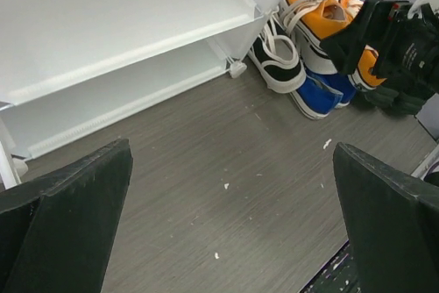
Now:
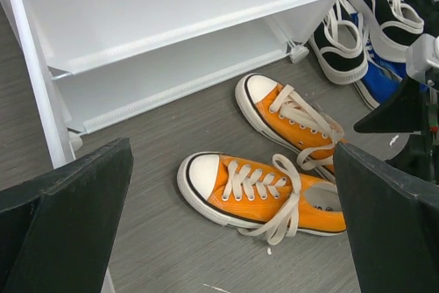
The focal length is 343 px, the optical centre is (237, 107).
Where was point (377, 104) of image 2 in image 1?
[312, 112]
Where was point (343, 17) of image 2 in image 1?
[278, 33]
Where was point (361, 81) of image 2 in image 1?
[297, 91]
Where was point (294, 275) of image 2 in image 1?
[241, 276]
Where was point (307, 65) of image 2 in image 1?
[247, 78]
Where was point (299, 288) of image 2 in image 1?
[246, 286]
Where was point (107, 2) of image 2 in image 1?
[47, 33]
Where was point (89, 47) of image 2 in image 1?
[31, 78]
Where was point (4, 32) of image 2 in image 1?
out of view
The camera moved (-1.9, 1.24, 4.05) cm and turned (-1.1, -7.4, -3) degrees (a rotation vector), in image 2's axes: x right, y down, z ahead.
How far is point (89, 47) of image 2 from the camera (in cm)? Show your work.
In image 1: (31, 78)
Lens distortion: small
Corrected for the turn = (31, 78) rotated by (1.1, 7.4, 3) degrees = (89, 64)
Parallax in y = 64 - 47 = 17 px
Pixels from centre = 64 - 107 = -43 px
Depth = (focal length · move down - pixels from centre · move ahead) / parallax = (343 · 1.24 - (-43) · 4.05) / 17 = (425.32 - (-174.15)) / 17 = 599.47 / 17 = 35.3 cm
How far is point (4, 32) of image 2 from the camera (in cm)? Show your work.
In image 1: out of view, so can't triangulate
Depth ≈ 48.8 cm
